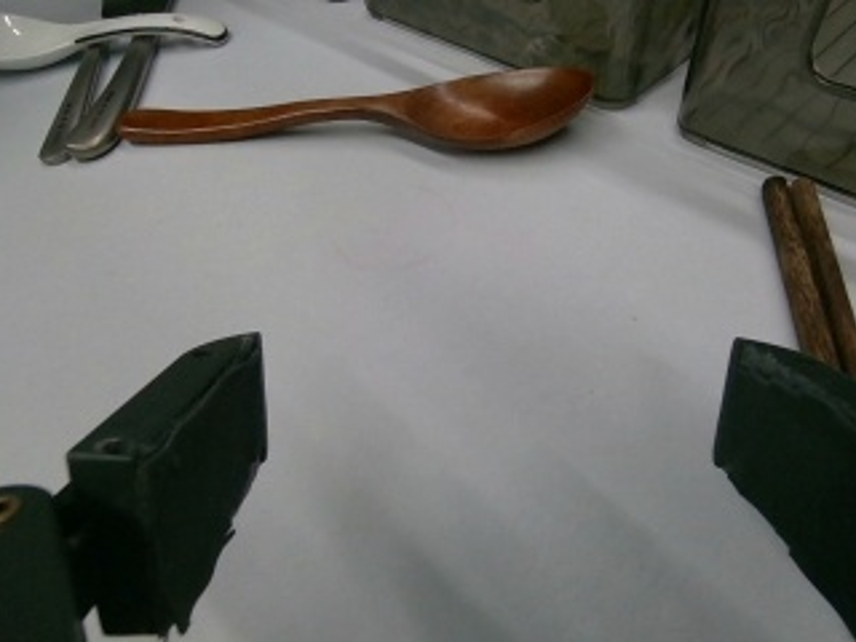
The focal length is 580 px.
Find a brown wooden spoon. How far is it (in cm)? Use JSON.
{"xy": [501, 111], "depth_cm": 19.2}
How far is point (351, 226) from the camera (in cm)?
18.6
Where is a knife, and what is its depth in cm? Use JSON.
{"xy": [92, 140], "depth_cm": 22.4}
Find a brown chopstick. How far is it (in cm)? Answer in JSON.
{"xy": [825, 322], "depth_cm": 14.1}
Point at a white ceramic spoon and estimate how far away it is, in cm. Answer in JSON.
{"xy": [1, 41], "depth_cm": 27.5}
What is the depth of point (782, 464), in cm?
7.9
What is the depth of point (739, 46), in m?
0.166
